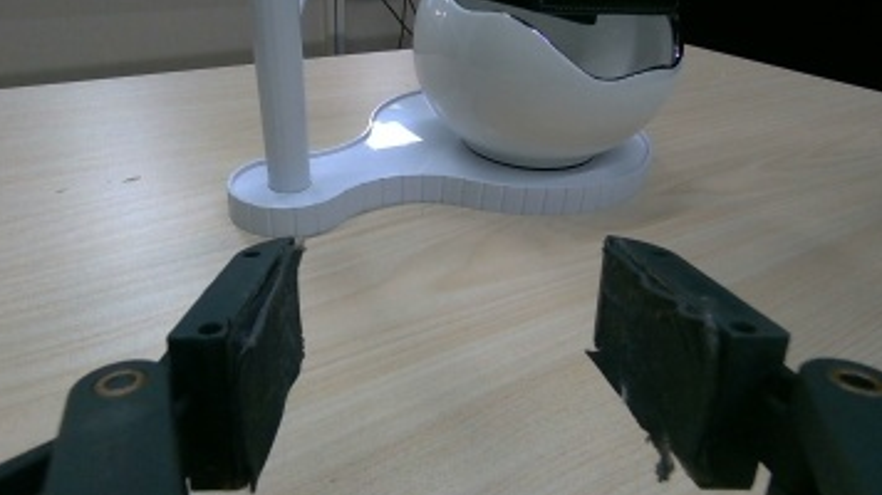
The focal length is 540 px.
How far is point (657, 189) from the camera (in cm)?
29.5
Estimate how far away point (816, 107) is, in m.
0.428
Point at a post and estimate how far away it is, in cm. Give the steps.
Location: (276, 65)
Endpoints: (256, 67), (300, 62)
Size in pixels = √((300 − 256)² + (67 − 62)²) = 44 px
True size ≈ 1.8 cm
Depth = focal length × true size / size in pixels = 540 × 1.8 / 44 = 22.1 cm
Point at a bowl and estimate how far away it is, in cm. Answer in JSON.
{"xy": [543, 75], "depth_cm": 22.5}
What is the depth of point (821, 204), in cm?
28.6
